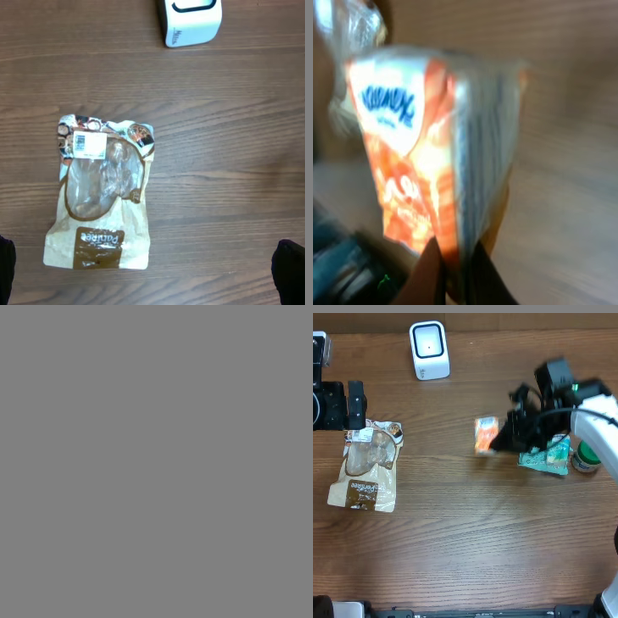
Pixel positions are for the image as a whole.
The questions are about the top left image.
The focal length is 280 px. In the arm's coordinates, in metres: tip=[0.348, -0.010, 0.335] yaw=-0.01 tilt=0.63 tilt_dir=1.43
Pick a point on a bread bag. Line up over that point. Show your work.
Bread bag: pixel (101, 190)
Spot straight below the gripper: (122, 210)
Offset right in the image ≈ -0.032 m
Offset up in the image ≈ 0.029 m
Image right, in the arm's axes = (cos(yaw), sin(yaw)) = (cos(-0.01), sin(-0.01)) = (1.000, -0.010)
Image up, in the arm's axes = (-sin(yaw), cos(yaw)) = (0.010, 1.000)
Move = offset right × image right + offset up × image up = -0.032 × (1.000, -0.010) + 0.029 × (0.010, 1.000) = (-0.032, 0.029) m
Target = tip + move = (0.348, -0.010) + (-0.032, 0.029) = (0.316, 0.019) m
Distance to move = √((-0.032)² + 0.029²) = 0.043 m
Lined up to begin with (within 0.02 m)? 0.043 ≥ 0.02, so no
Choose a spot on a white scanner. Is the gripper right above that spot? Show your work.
White scanner: pixel (192, 20)
Spot straight below the gripper: (122, 210)
Offset right in the image ≈ 0.101 m
Offset up in the image ≈ 0.289 m
Image right, in the arm's axes = (cos(yaw), sin(yaw)) = (cos(-0.01), sin(-0.01)) = (1.000, -0.010)
Image up, in the arm's axes = (-sin(yaw), cos(yaw)) = (0.010, 1.000)
Move = offset right × image right + offset up × image up = 0.101 × (1.000, -0.010) + 0.289 × (0.010, 1.000) = (0.104, 0.288) m
Target = tip + move = (0.348, -0.010) + (0.104, 0.288) = (0.452, 0.278) m
Distance to move = √(0.104² + 0.288²) = 0.306 m
Lined up (within 0.02 m)? 0.306 ≥ 0.02, so no
